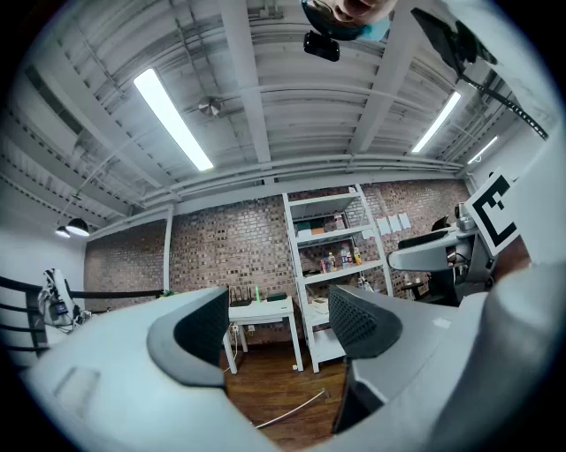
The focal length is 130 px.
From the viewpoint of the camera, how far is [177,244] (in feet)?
6.398

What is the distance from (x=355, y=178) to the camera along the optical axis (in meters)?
2.296

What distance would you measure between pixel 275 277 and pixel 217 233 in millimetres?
1150

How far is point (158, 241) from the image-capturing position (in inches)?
76.97

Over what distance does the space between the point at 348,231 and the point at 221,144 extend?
2030mm

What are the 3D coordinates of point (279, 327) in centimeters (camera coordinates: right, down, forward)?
(-3.7, 142.4, 155.2)

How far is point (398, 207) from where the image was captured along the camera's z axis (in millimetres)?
2101

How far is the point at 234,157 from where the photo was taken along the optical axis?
6.383ft

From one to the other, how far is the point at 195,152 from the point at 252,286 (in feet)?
5.915

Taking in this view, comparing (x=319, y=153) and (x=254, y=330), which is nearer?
(x=254, y=330)

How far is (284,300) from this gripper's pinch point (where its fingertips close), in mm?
1670

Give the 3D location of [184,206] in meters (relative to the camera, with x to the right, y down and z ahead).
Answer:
(-1.856, -0.332, 2.170)

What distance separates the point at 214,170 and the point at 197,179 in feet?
1.630

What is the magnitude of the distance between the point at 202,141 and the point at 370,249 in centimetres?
295.4

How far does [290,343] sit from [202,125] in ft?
10.215

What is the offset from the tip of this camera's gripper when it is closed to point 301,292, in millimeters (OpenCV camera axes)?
(166, 598, 1049)

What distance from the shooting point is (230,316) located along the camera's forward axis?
1128 mm

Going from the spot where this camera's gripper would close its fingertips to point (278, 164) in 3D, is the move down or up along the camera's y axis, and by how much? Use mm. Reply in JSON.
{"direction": "up", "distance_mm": 888}

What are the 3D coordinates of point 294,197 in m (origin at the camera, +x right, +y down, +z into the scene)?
(0.192, -0.445, 2.202)

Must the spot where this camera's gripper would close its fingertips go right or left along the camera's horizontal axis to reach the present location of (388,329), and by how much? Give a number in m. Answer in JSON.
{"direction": "right", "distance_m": 0.040}

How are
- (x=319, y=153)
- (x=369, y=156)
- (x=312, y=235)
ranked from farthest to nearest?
(x=319, y=153) > (x=369, y=156) > (x=312, y=235)

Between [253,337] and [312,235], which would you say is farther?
[253,337]

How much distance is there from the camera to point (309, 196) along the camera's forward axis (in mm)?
2209

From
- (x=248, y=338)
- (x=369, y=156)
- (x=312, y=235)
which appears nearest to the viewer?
(x=312, y=235)

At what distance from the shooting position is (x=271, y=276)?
5.899ft

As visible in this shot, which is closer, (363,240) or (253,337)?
(253,337)

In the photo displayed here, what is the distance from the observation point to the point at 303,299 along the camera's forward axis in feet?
3.733
